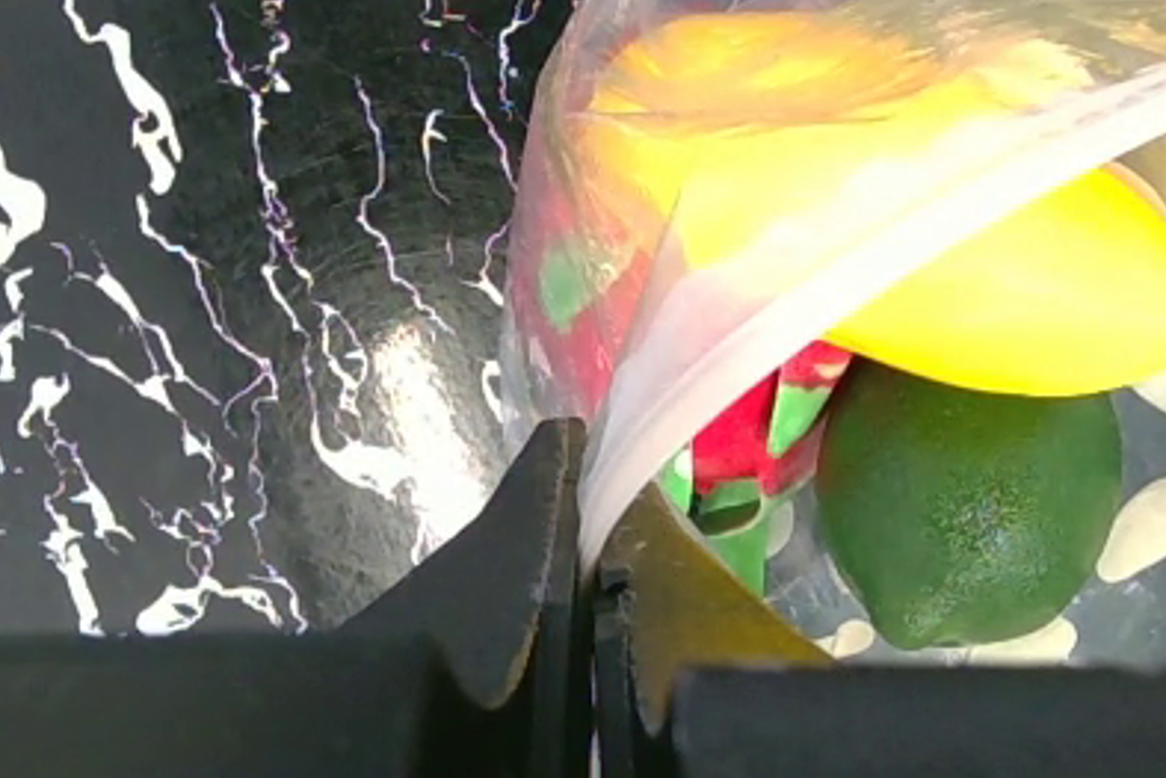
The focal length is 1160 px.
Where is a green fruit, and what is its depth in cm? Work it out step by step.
Location: (966, 501)
Edges: (817, 494), (1104, 537)
Apparent span = √((1104 − 817)² + (537 − 494)²) = 290 px
Physical span ≈ 6.1 cm
Depth = focal length × physical span / apparent span = 1160 × 6.1 / 290 = 24.4 cm
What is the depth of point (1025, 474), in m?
0.237
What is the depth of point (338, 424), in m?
0.353
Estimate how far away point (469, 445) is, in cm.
35.3
